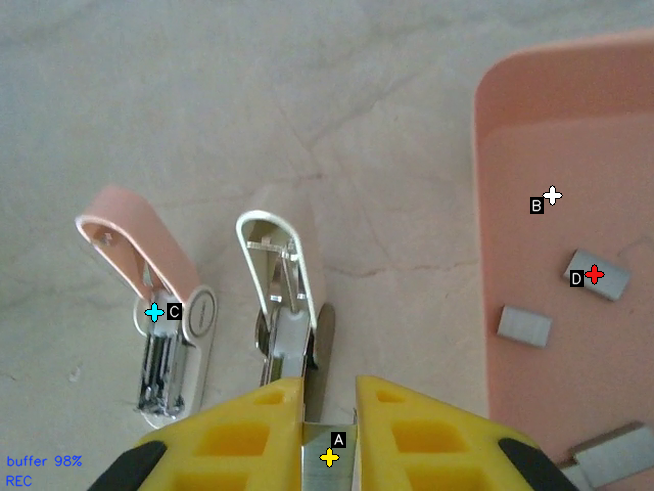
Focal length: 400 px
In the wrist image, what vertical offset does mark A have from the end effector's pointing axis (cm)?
That's 1.5 centimetres down, gripper frame.
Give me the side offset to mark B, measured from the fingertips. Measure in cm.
Something like 9.5 centimetres right.
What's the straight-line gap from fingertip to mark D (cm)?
Distance is 12.5 centimetres.
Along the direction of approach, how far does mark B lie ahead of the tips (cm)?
Around 9.4 centimetres to go.
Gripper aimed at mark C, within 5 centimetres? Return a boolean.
false
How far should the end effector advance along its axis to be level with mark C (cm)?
I'd say 7.8 centimetres.
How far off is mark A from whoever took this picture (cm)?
It's about 9.6 centimetres away.
